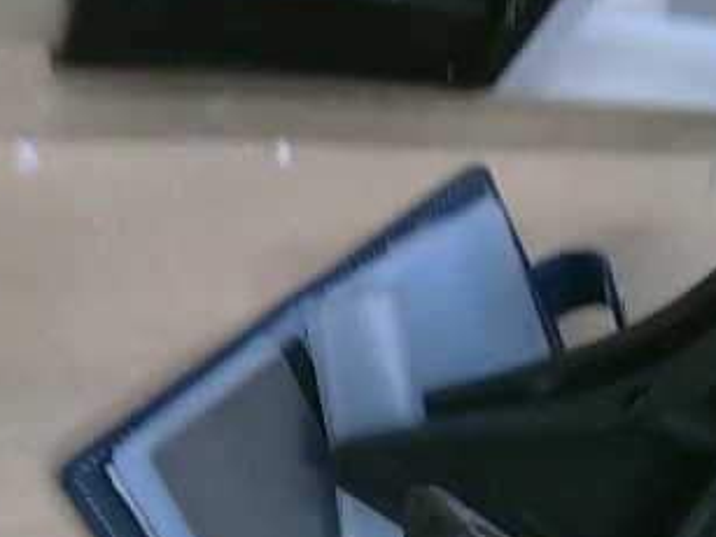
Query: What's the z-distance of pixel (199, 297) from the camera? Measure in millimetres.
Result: Roughly 237 mm
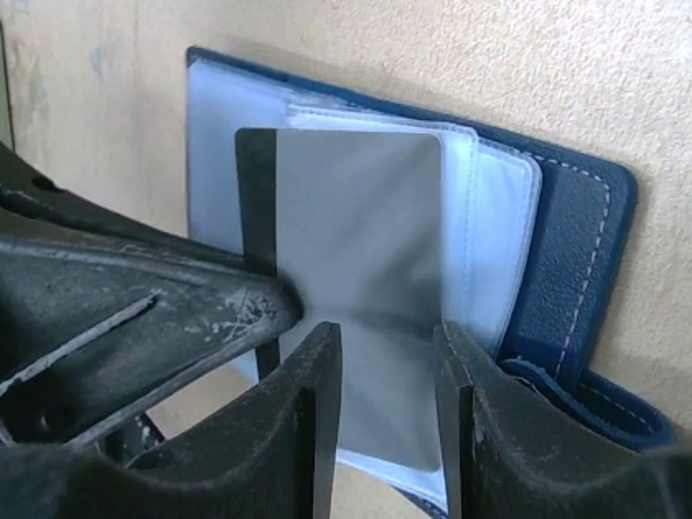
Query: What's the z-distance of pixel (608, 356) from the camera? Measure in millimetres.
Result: Roughly 122 mm
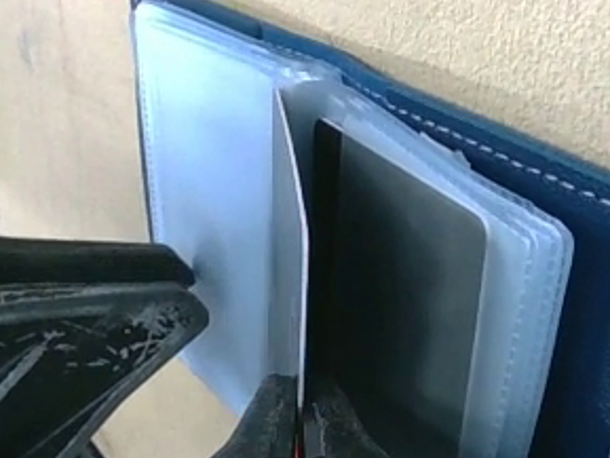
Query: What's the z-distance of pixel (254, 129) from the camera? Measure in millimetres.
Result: Roughly 165 mm
